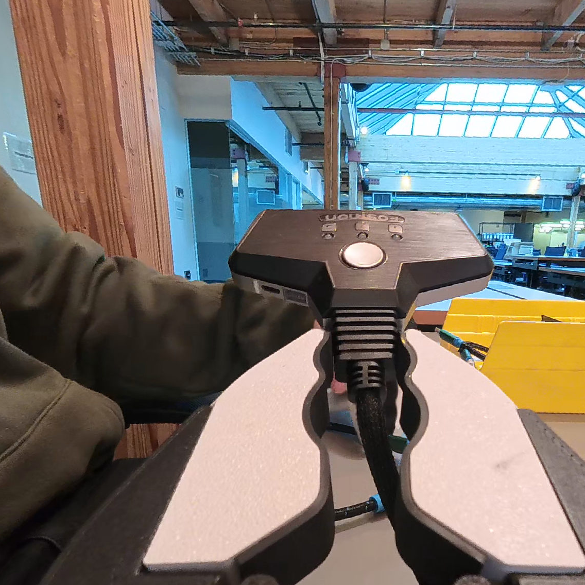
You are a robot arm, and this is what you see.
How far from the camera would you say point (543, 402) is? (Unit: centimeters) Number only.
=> 39.0
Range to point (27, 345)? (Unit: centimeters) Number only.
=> 38.8
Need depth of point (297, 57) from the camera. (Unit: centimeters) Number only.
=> 530.0
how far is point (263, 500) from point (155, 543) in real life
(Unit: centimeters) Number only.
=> 1.7
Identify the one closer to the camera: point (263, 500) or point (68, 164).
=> point (263, 500)
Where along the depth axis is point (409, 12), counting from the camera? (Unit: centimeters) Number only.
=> 486.5
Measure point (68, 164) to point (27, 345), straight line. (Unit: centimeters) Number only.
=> 64.2
